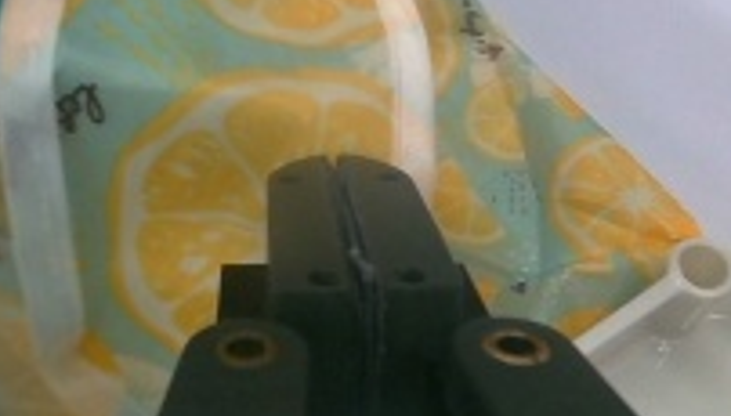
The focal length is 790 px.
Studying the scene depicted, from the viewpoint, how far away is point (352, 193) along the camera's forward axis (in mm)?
105

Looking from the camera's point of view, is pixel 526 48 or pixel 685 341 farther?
pixel 526 48

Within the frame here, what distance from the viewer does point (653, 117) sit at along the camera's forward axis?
280 millimetres

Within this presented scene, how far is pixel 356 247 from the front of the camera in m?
0.090

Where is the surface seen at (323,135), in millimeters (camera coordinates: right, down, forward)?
(-8, -13, 136)

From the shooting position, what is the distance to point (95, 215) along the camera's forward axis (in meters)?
0.141

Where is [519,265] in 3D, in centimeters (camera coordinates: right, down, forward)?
(4.4, 1.7, 24.1)

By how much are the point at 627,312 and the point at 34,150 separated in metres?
0.157

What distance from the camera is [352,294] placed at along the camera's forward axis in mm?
82

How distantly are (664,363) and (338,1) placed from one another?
160mm

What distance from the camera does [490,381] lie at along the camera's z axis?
0.069 meters

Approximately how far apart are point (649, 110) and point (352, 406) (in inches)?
8.99

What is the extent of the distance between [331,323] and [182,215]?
0.067m

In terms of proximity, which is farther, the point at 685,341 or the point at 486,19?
the point at 486,19

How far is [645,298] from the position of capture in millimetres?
219

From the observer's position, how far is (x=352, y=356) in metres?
0.081

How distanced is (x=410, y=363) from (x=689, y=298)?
0.530ft

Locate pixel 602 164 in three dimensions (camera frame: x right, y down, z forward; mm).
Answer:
(71, -14, 251)

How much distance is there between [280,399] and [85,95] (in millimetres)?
87

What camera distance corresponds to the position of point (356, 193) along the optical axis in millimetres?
105
